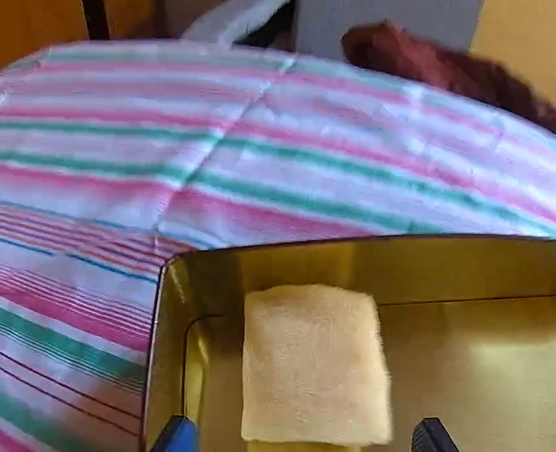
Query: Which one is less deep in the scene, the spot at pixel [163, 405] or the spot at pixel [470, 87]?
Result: the spot at pixel [163, 405]
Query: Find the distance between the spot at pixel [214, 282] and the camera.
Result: 0.171 m
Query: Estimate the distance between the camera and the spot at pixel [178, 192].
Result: 0.258 m
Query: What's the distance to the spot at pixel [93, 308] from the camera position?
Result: 0.201 m
